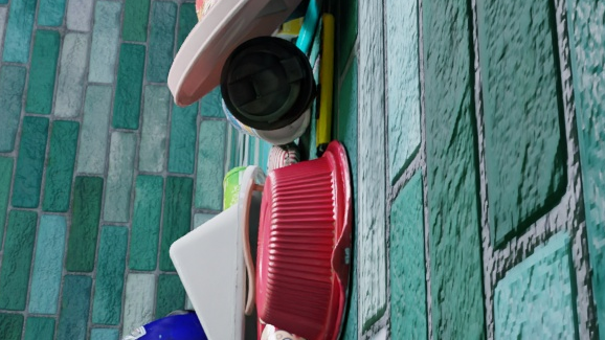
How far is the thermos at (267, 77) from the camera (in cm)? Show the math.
Edge pixels: (219, 83), (314, 83)
True size parallel to the image plane ≈ 9.7 cm
Apparent size = 314 − 219 = 95 px
Focal length ≈ 960 px
Depth = focal length × true size / apparent size = 960 × 9.7 / 95 = 98.0 cm
